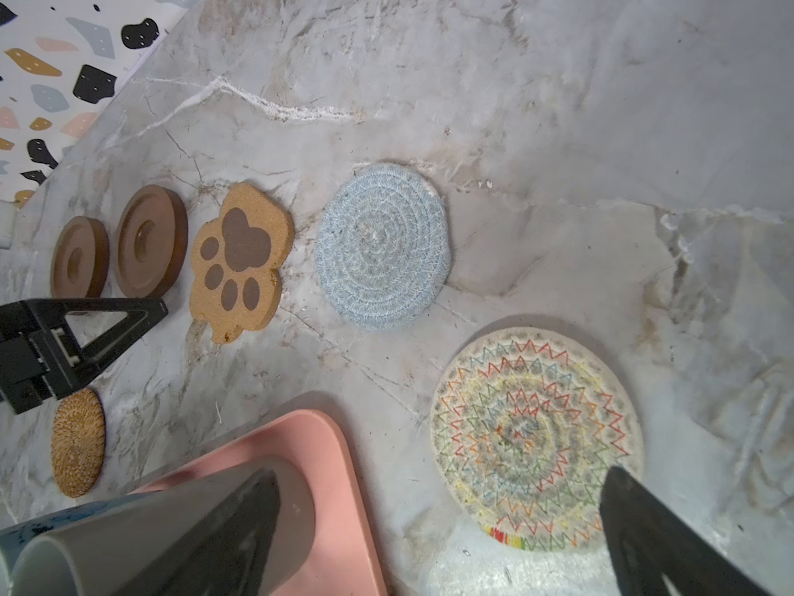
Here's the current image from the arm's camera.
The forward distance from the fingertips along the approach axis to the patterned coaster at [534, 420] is 7 cm.
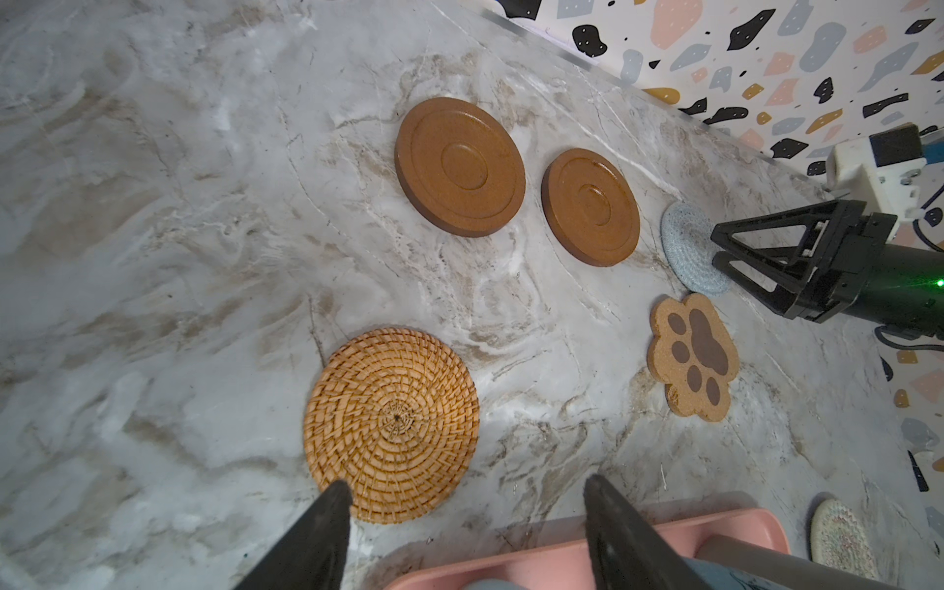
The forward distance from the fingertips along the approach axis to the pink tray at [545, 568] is 6 cm.
